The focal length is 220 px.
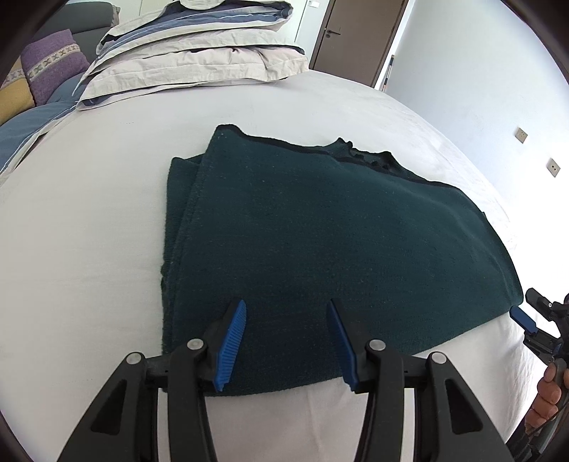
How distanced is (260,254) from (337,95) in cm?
69.5

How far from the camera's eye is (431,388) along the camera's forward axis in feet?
0.164

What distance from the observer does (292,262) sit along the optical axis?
15.1cm

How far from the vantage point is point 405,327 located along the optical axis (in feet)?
0.455

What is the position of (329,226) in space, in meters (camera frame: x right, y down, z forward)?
(0.037, -0.016, 0.178)

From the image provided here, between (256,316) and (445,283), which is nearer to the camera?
(256,316)

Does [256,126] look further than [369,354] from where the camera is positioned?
Yes

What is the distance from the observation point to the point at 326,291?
0.471ft

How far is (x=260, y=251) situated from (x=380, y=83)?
3037mm

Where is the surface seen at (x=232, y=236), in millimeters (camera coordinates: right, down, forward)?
(-37, -7, 154)

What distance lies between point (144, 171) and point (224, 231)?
146mm

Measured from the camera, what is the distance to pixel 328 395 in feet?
0.372

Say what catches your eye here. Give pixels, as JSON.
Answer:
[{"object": "white bed", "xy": [89, 249]}]

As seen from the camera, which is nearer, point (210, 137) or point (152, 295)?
point (152, 295)

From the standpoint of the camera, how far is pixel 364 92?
0.786 metres

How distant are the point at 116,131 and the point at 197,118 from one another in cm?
15.1

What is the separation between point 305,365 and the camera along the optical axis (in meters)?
0.113

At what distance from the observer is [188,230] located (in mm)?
150
